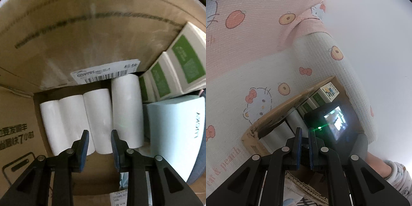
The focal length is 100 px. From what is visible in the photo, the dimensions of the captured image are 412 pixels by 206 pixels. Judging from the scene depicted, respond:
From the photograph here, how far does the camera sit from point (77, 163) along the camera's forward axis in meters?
0.064

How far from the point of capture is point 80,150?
0.248 feet

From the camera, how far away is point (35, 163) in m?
0.050

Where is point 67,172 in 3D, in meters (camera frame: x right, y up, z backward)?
(-0.022, -0.045, -0.047)

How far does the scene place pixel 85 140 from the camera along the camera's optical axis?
0.303 feet

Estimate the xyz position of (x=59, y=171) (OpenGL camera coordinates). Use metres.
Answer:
(-0.028, -0.045, -0.047)

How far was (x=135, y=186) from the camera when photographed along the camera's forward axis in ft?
0.137

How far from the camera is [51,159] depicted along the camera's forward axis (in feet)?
0.204

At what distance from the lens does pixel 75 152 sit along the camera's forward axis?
0.073m

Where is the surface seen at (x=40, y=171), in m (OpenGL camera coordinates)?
(-0.043, -0.047, -0.045)

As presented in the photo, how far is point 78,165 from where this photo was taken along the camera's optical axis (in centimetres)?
6.3

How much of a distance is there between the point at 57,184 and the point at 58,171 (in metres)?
0.010

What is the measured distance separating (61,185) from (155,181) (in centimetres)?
7.0

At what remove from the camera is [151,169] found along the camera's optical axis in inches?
2.41
